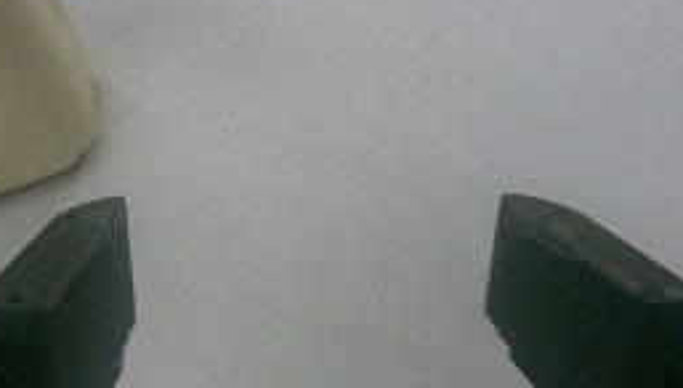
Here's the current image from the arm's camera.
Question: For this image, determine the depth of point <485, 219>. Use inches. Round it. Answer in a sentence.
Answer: The camera is separated from point <485, 219> by 8in.

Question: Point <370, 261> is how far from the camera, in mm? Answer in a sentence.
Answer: Point <370, 261> appears at a camera distance of 184mm.

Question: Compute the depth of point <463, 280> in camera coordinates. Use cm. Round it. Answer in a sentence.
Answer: Relative to the camera, point <463, 280> sits at a depth of 18cm.

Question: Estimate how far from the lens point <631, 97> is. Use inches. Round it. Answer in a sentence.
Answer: Point <631, 97> appears at a camera distance of 9in.

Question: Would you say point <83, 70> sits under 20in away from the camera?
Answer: yes

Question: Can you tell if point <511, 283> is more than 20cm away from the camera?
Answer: no

